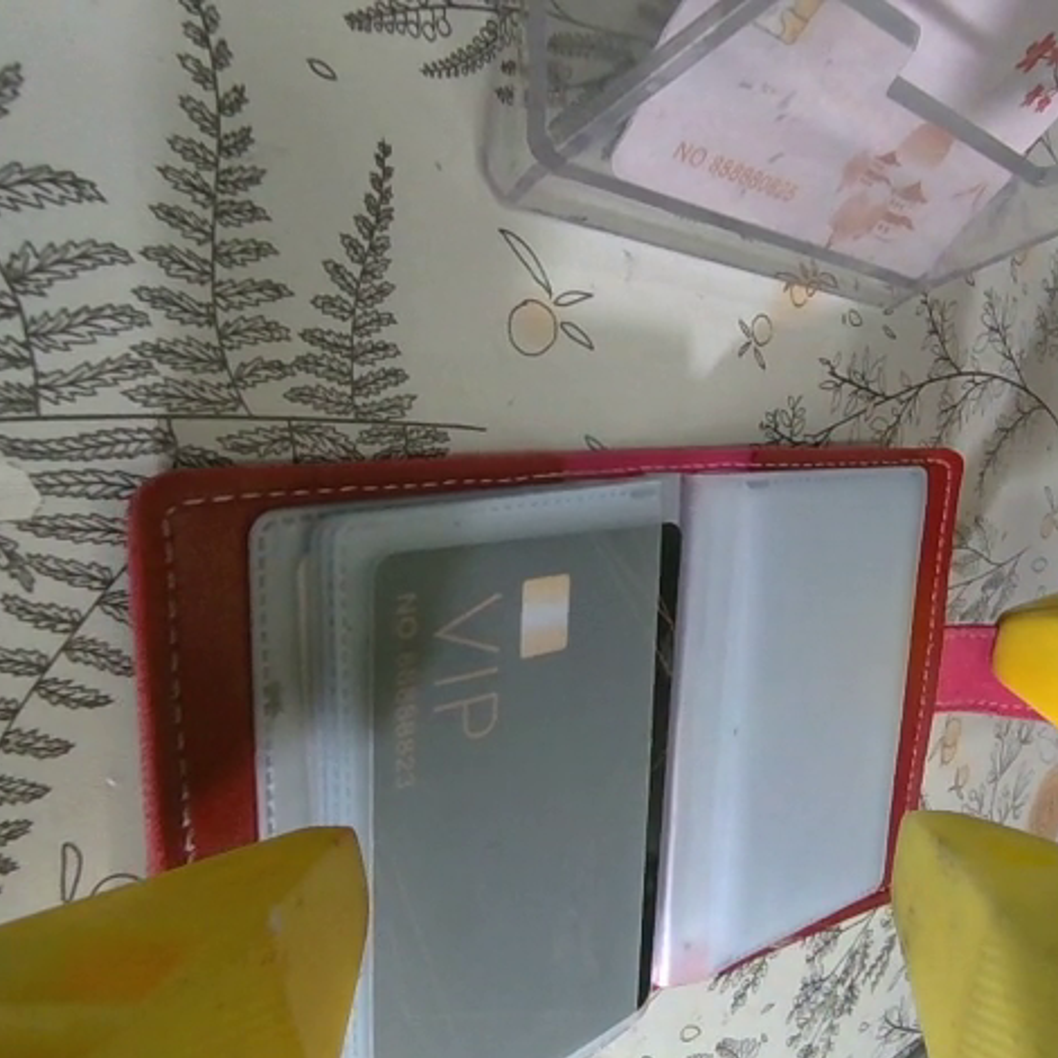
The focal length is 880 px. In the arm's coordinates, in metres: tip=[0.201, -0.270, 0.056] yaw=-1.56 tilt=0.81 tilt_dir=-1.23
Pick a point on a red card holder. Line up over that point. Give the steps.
Red card holder: pixel (192, 516)
Going straight down, the gripper lands at: (467, 773)
Error right in the image ~ -0.029 m
Error up in the image ~ 0.037 m
Image right, in the arm's axes = (cos(yaw), sin(yaw)) = (cos(-1.56), sin(-1.56)) = (0.011, -1.000)
Image up, in the arm's axes = (-sin(yaw), cos(yaw)) = (1.000, 0.011)
Move = error right * image right + error up * image up = -0.029 * (0.011, -1.000) + 0.037 * (1.000, 0.011) = (0.037, 0.029) m
New position = tip + move = (0.201, -0.270) + (0.037, 0.029) = (0.238, -0.241) m
Distance to move = sqrt(0.037**2 + 0.029**2) = 0.047 m
Lined up to begin with (within 0.02 m)? 0.047 >= 0.02, so no
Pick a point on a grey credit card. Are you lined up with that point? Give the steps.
Grey credit card: pixel (512, 665)
Going straight down, the gripper lands at: (467, 773)
Error right in the image ~ 0.007 m
Error up in the image ~ 0.013 m
Image right, in the arm's axes = (cos(yaw), sin(yaw)) = (cos(-1.56), sin(-1.56)) = (0.011, -1.000)
Image up, in the arm's axes = (-sin(yaw), cos(yaw)) = (1.000, 0.011)
Move = error right * image right + error up * image up = 0.007 * (0.011, -1.000) + 0.013 * (1.000, 0.011) = (0.013, -0.007) m
New position = tip + move = (0.201, -0.270) + (0.013, -0.007) = (0.214, -0.277) m
Distance to move = sqrt(0.013**2 + (-0.007)**2) = 0.015 m
Lined up (within 0.02 m)? 0.015 < 0.02, so yes
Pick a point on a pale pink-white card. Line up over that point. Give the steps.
Pale pink-white card: pixel (782, 136)
Going straight down, the gripper lands at: (467, 773)
Error right in the image ~ 0.050 m
Error up in the image ~ 0.083 m
Image right, in the arm's axes = (cos(yaw), sin(yaw)) = (cos(-1.56), sin(-1.56)) = (0.011, -1.000)
Image up, in the arm's axes = (-sin(yaw), cos(yaw)) = (1.000, 0.011)
Move = error right * image right + error up * image up = 0.050 * (0.011, -1.000) + 0.083 * (1.000, 0.011) = (0.084, -0.049) m
New position = tip + move = (0.201, -0.270) + (0.084, -0.049) = (0.285, -0.319) m
Distance to move = sqrt(0.084**2 + (-0.049)**2) = 0.097 m
Lined up to begin with (within 0.02 m)? 0.097 >= 0.02, so no
